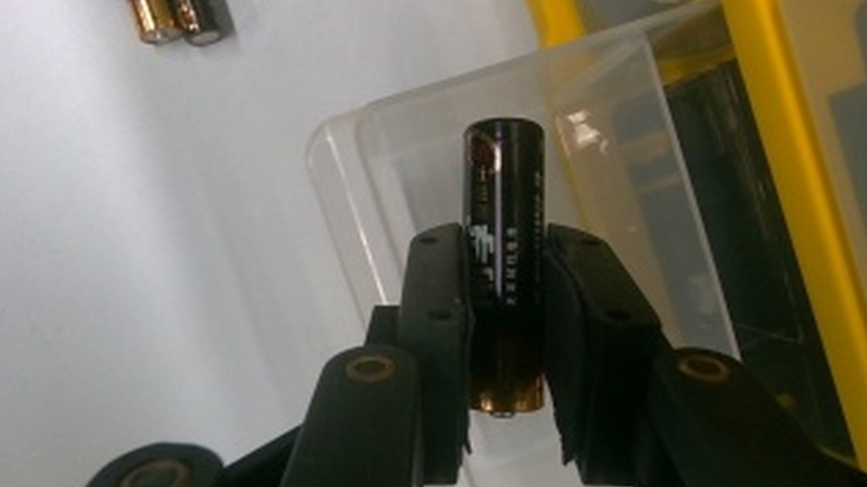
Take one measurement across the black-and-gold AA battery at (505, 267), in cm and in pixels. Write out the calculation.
Actual size ≈ 4.8 cm
Opposite edges: (505, 119), (505, 414)
Size in the image = 414 - 119 = 295 px
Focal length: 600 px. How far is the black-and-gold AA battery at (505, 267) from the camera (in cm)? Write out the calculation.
Distance from the camera = focal length * actual size / size in the image = 600 * 4.8 / 295 = 9.8 cm
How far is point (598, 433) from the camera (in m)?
0.080
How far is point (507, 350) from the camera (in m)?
0.098
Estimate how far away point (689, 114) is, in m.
0.215
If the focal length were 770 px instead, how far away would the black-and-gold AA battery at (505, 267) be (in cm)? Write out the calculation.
Distance from the camera = focal length * actual size / size in the image = 770 * 4.8 / 295 = 12.5 cm
